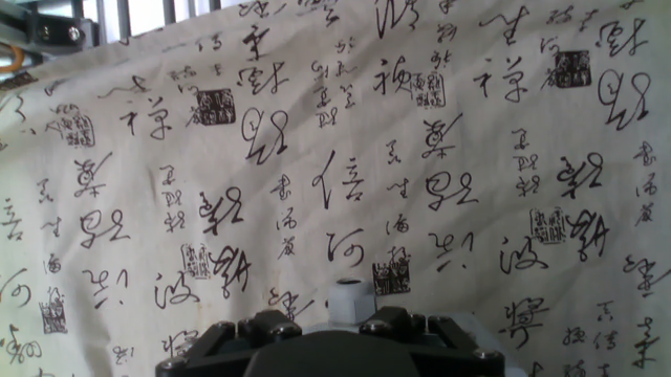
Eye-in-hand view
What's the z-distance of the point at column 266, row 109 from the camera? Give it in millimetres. 397 millimetres
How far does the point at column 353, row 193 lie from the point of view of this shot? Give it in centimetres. 40.2 centimetres
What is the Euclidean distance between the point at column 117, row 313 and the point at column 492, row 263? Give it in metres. 0.323 metres
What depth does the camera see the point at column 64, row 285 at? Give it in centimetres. 40.6 centimetres
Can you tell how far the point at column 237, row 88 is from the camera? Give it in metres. 0.396 metres
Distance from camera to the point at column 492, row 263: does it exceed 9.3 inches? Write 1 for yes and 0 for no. 1
